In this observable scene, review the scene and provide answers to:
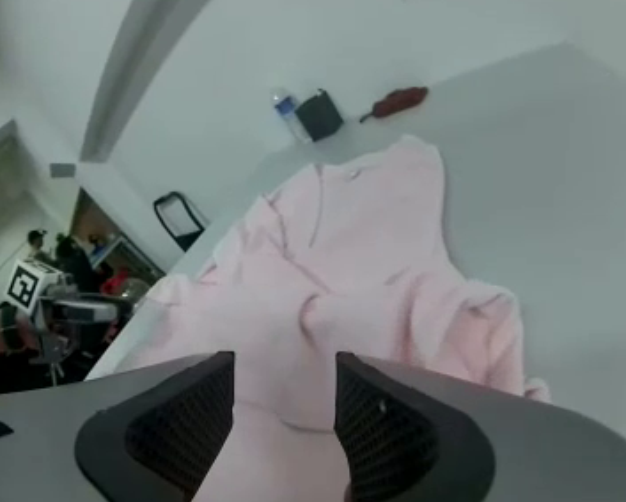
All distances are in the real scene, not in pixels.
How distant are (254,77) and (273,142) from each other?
0.261 m

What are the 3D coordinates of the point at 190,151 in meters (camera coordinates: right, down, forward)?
(-0.607, -0.496, 1.197)

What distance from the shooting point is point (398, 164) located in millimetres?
437

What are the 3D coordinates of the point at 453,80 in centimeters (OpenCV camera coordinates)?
(36.6, -41.9, 57.4)

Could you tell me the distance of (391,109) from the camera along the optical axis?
63.0 centimetres

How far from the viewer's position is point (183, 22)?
68.0 centimetres

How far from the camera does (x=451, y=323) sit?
0.195 m

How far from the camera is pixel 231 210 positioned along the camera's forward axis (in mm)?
776

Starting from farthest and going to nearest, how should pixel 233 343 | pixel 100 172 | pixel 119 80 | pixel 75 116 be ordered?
pixel 100 172 > pixel 75 116 > pixel 119 80 > pixel 233 343

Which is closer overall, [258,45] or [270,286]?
[270,286]

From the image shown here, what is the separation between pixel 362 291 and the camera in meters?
0.283

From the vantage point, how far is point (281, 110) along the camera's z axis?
80.4 centimetres

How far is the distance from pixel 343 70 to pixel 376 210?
0.554 metres

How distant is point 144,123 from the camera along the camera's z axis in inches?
45.69

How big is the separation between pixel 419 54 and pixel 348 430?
79.4 cm

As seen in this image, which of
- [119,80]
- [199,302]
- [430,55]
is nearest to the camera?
[199,302]

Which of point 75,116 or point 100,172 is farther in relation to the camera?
point 100,172

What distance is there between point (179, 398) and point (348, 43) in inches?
32.80

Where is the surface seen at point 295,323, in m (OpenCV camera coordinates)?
(-0.019, 0.081, 0.294)

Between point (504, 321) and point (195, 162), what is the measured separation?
1394 mm

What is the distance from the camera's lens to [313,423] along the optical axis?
0.682ft

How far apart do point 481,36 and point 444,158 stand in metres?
0.439

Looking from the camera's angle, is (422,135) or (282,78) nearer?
(422,135)
